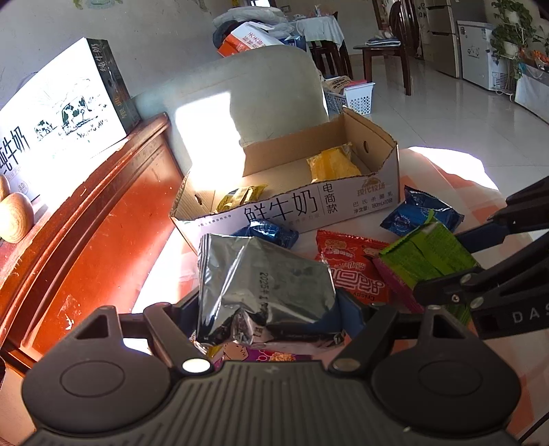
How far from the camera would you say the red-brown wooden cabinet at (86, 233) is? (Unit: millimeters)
253 millimeters

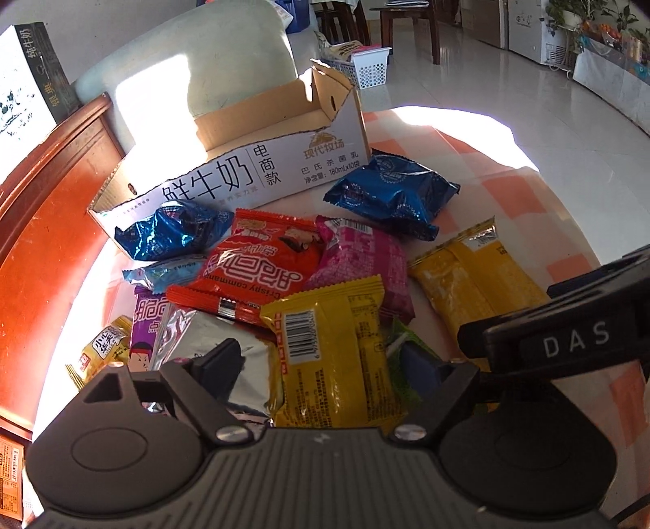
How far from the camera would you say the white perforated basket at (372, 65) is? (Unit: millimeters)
1215 millimeters

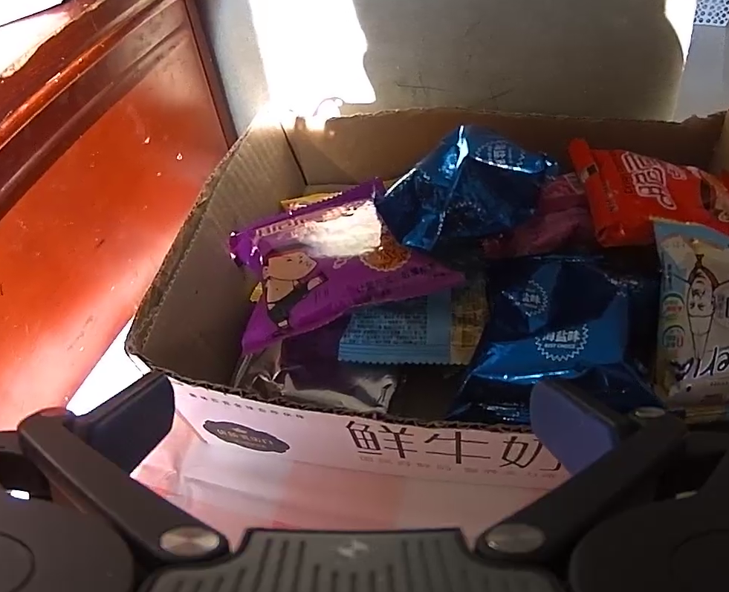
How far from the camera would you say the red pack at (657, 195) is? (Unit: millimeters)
215 millimeters

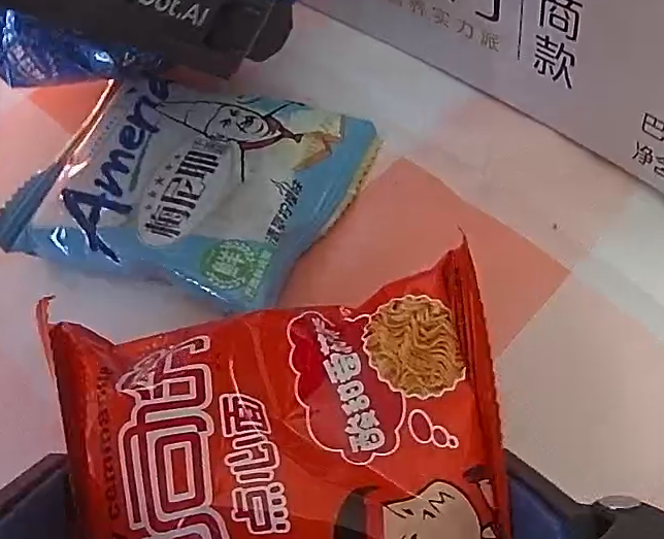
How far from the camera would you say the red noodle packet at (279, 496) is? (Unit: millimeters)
126 millimeters

